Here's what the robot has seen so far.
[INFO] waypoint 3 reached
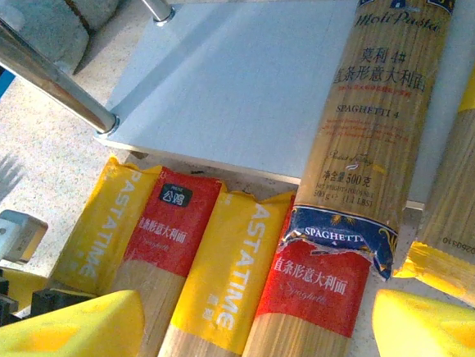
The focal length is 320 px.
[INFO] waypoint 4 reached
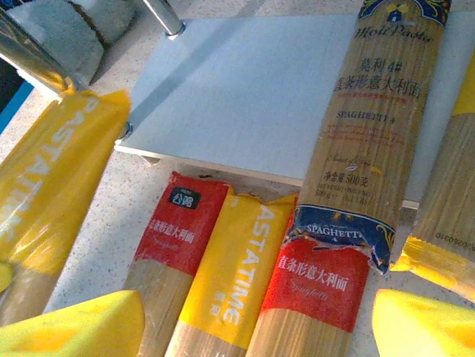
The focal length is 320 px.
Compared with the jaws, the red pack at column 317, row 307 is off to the right.
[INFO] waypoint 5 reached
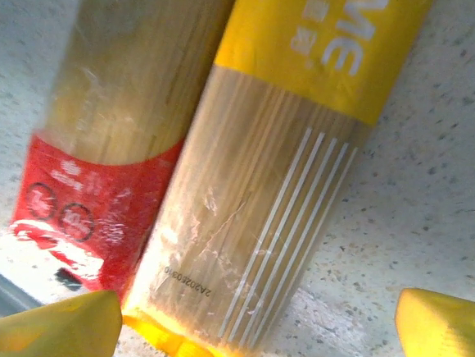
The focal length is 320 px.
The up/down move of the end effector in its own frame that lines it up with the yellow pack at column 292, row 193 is 0.8cm up.
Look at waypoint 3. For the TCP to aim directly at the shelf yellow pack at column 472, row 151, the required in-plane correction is 14.4cm right and 0.0cm up.
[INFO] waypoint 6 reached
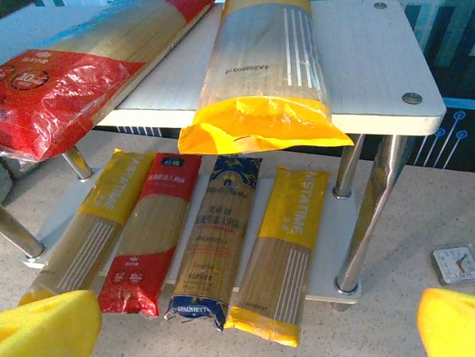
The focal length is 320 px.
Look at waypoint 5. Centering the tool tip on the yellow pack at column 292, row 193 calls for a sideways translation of 1.6cm right.
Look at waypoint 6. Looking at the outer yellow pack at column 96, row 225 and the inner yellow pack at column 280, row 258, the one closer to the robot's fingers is the inner yellow pack.
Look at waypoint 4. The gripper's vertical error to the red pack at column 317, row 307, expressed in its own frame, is 14.0cm down.
